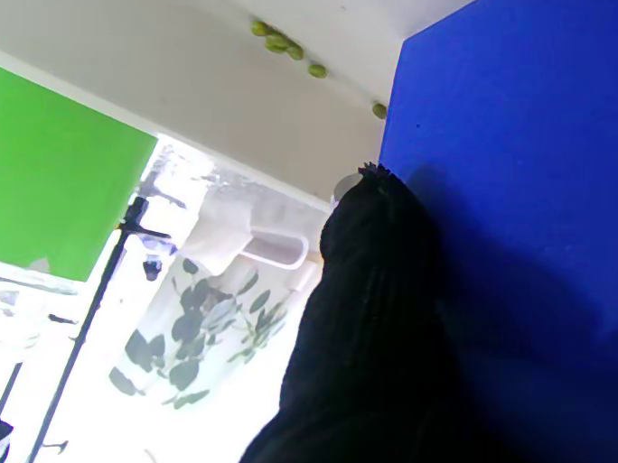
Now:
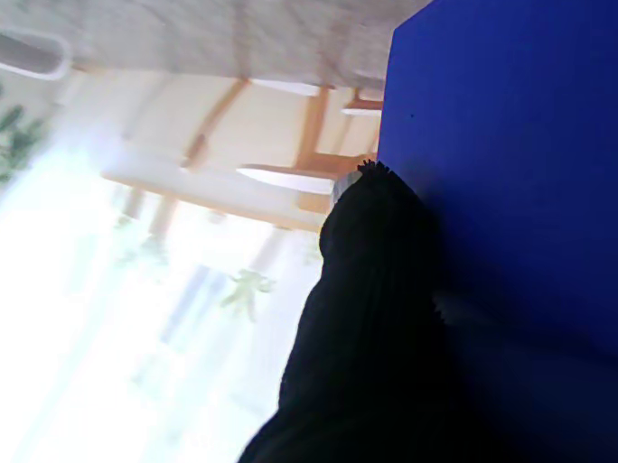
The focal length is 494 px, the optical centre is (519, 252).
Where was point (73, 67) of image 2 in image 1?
[309, 260]
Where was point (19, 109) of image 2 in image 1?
[267, 294]
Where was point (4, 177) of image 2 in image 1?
[249, 352]
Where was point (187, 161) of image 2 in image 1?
hidden
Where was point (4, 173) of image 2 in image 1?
[249, 349]
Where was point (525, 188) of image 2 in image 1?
moved
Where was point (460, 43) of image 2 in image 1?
moved
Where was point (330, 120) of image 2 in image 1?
hidden
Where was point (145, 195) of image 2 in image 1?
hidden
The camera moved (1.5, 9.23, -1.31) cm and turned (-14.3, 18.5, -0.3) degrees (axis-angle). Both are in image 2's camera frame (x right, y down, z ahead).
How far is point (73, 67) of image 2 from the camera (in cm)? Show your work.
Match in image 1: (309, 260)
Lens distortion: too large to triangulate
Depth by eye ~ 80.8 cm
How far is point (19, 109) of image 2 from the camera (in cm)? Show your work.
Match in image 1: (267, 294)
Lens distortion: too large to triangulate
Depth by eye ~ 79.6 cm
